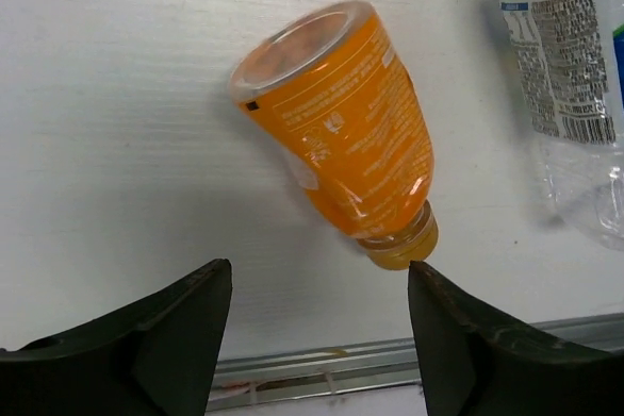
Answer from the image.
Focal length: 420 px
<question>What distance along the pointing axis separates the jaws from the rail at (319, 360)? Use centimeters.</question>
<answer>Around 2.0 centimeters.</answer>
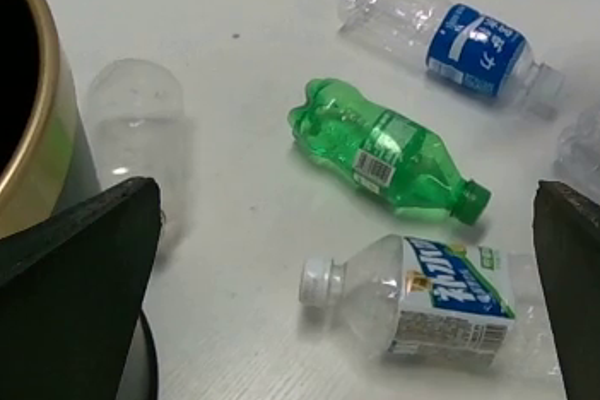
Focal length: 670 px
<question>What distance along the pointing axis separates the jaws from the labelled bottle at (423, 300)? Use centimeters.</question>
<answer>Around 8.8 centimeters.</answer>
